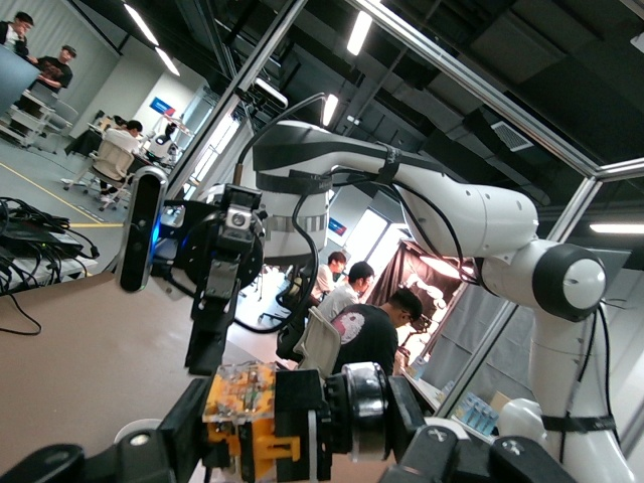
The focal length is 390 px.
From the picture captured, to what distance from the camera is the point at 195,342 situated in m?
0.281

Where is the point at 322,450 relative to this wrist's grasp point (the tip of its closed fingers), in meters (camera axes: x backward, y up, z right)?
(0.033, -0.007, 0.009)

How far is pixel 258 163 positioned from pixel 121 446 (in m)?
0.392

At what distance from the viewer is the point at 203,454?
5.23 inches

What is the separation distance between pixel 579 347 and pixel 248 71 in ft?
3.654

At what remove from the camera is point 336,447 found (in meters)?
0.135

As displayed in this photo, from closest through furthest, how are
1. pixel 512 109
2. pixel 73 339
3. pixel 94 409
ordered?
pixel 94 409 < pixel 73 339 < pixel 512 109

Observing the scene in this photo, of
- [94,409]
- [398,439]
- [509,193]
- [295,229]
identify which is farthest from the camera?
[94,409]

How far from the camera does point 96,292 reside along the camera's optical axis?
1071 mm

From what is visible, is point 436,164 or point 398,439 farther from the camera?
point 436,164

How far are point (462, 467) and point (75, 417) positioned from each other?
69.3 centimetres

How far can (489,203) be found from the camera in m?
0.528

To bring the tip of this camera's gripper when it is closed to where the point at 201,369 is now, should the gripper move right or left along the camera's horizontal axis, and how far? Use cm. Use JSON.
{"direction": "left", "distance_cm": 7.6}

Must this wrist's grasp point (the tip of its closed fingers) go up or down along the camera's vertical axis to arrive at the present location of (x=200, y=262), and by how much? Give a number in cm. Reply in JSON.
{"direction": "up", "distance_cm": 5.0}

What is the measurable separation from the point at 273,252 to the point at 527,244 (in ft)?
1.205

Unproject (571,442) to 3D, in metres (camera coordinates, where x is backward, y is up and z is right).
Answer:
(-0.612, -0.311, 0.390)

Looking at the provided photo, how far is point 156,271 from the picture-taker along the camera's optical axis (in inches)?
11.81

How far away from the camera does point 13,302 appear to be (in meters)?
0.791

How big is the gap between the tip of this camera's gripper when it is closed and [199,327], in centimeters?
14.3

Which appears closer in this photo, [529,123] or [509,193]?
[509,193]

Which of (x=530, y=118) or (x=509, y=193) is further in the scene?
(x=530, y=118)

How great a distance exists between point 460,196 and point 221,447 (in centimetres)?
45.9

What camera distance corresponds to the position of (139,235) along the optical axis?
28.4 cm

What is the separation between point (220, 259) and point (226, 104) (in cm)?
105.7

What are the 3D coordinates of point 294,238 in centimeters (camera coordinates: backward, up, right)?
(-47.8, 0.8, -3.8)

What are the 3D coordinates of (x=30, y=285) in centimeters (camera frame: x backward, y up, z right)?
(-90.5, -9.2, -69.0)

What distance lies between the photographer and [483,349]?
1.466 m
